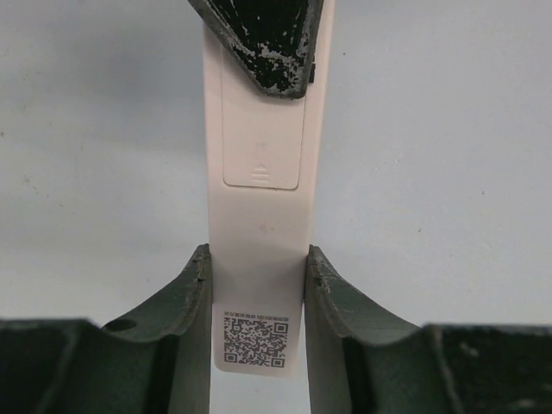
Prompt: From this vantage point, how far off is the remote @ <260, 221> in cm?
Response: ~12.3 cm

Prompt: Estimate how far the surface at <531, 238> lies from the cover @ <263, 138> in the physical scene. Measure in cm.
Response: ~21.1 cm

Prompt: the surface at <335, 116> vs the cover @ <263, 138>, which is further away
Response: The surface at <335, 116>

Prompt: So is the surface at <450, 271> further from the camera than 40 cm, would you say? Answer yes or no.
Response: No

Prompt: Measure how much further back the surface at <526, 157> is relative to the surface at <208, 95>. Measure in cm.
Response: ~12.3 cm

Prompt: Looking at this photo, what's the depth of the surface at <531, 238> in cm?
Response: ~23.5 cm

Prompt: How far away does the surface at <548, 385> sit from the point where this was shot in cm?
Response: ~3.1 cm

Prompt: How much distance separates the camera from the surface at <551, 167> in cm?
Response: ~22.6 cm

